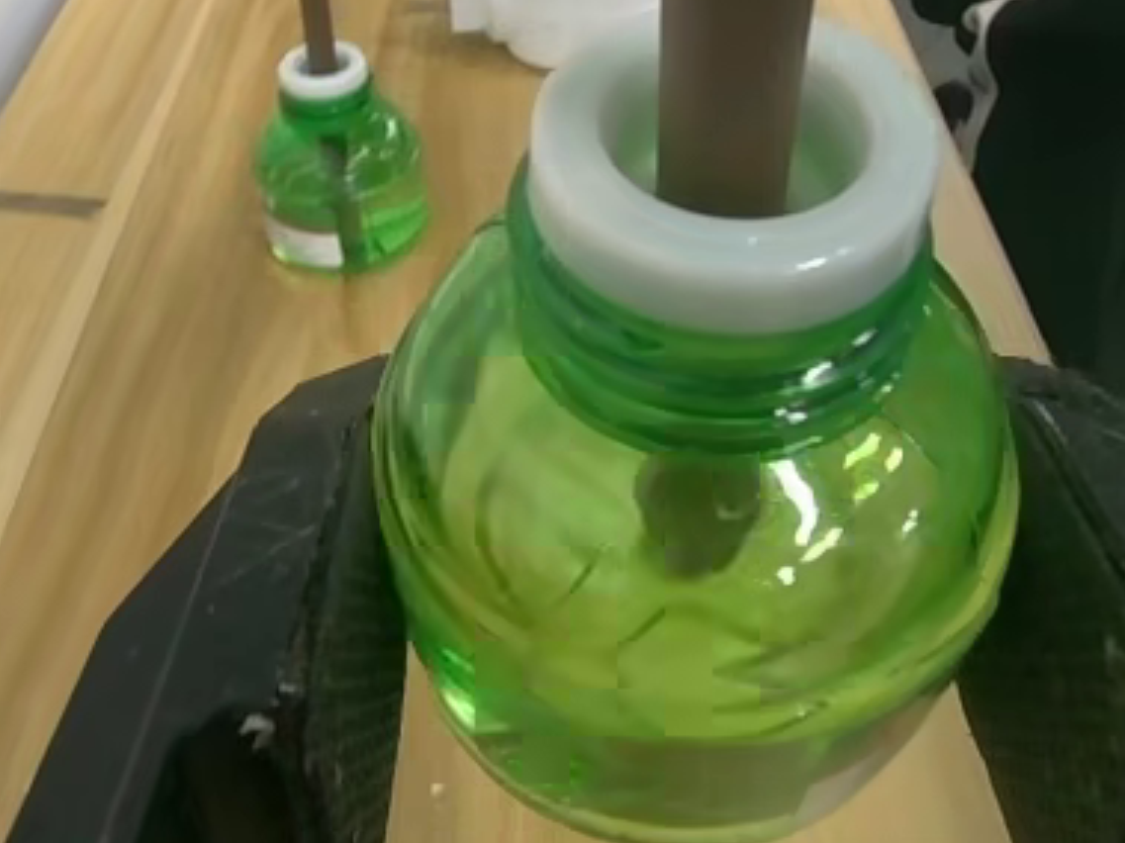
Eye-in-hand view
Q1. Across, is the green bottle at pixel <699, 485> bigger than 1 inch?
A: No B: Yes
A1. B

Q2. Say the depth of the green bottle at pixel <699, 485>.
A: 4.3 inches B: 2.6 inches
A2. B

